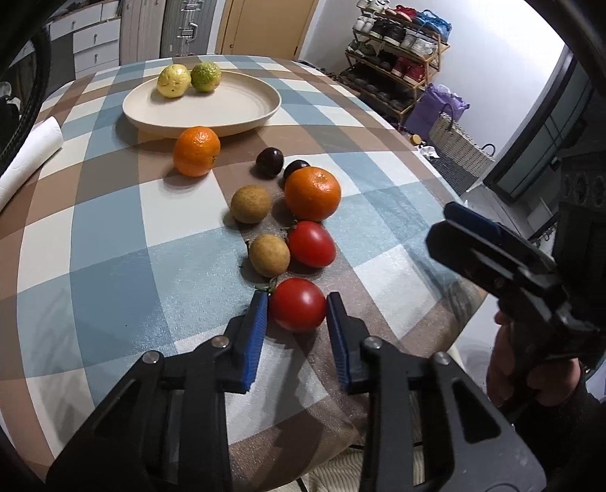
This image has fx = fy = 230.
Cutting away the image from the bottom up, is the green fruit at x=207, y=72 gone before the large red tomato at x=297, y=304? no
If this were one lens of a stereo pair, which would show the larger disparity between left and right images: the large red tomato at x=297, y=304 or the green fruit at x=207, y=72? the large red tomato
